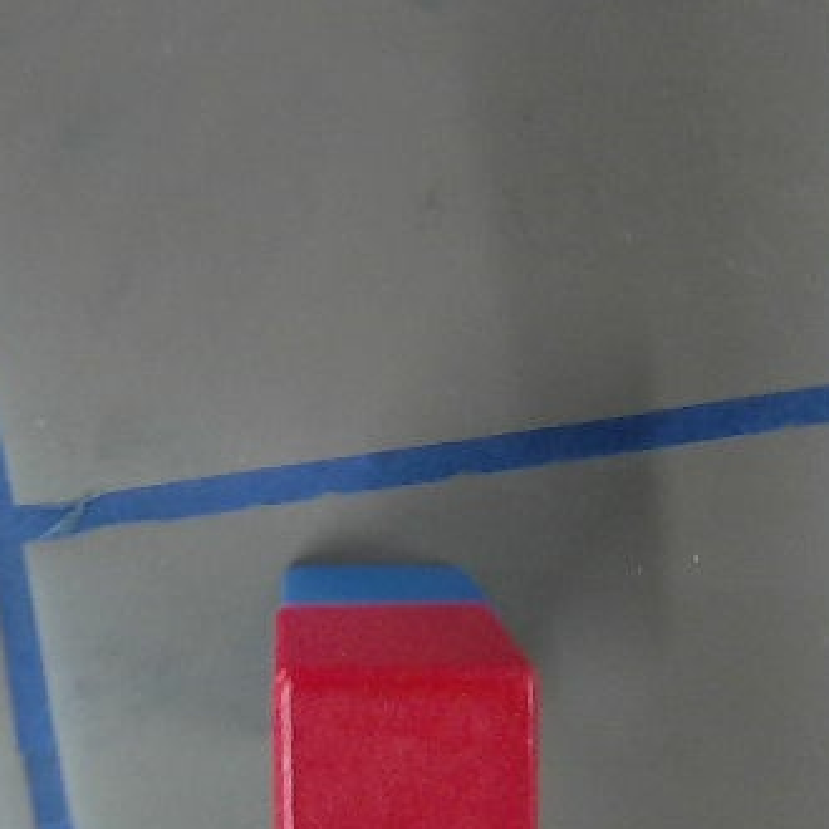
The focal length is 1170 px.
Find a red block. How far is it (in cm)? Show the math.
Location: (405, 702)
Endpoints: (275, 757), (533, 757)
Apparent size = 533 - 275 = 258 px
True size ≈ 4.7 cm
Distance = focal length · true size / apparent size = 1170 · 4.7 / 258 = 21.3 cm
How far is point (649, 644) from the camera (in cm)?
31.2
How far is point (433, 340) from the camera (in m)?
0.298
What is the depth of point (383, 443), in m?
0.302
